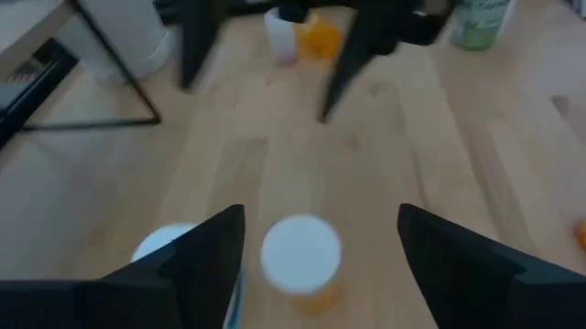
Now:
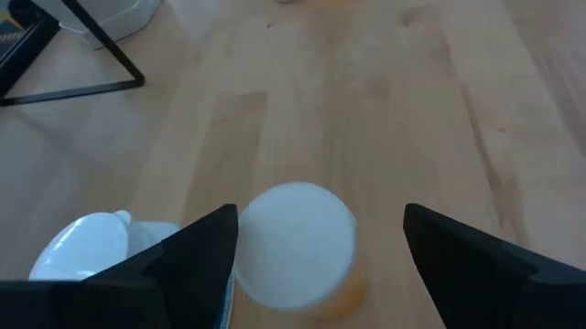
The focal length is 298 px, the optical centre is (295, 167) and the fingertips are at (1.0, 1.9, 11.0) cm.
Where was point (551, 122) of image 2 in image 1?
[467, 177]
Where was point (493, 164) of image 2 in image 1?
[429, 205]
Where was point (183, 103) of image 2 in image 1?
[196, 142]
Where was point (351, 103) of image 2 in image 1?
[332, 153]
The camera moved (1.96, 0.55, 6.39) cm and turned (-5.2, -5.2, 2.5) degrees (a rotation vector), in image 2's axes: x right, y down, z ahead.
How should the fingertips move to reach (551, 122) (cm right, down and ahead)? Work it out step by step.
In image 1: (467, 177)
Lens distortion: small
Without the rotation = (467, 177) rotated by (5.2, 5.2, -2.5) degrees = (505, 141)
Parallax in x = 505 - 551 = -46 px
Pixels from centre = 505 - 295 = 210 px
Depth = (focal length * move right - pixels from centre * move ahead) / parallax = (298 * 1.96 - 210 * 6.39) / (-46) = (584.08 - 1341.9) / (-46) = -757.82 / (-46) = 16.5 cm
Right of the camera ≈ 14.4 cm
Down from the camera ≈ -2.5 cm
Offset = (right, down, depth) - fingertips = (14.4, -2.5, 16.5) - (1.0, 1.9, 11.0) = (13.4, -4.4, 5.5) cm
Between the fingers? no
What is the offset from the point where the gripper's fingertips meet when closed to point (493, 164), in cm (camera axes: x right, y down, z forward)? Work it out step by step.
In image 1: (429, 205)
Lens distortion: small
Without the rotation = (429, 205) rotated by (5.2, 5.2, -2.5) degrees = (463, 172)
Parallax in x = 463 - 493 = -30 px
Pixels from centre = 463 - 295 = 168 px
Depth = (focal length * move right - pixels from centre * move ahead) / parallax = (298 * 1.96 - 168 * 6.39) / (-30) = (584.08 - 1073.52) / (-30) = -489.44 / (-30) = 16.3 cm
Right of the camera = (x - centre x) * depth / focal length = (493 - 295) * 16.3 / 298 = 10.8 cm
Down from the camera = (y - centre y) * depth / focal length = (164 - 167) * 16.3 / 298 = -0.2 cm
Offset = (right, down, depth) - fingertips = (10.8, -0.2, 16.3) - (1.0, 1.9, 11.0) = (9.8, -2.1, 5.3) cm
Between the fingers? no
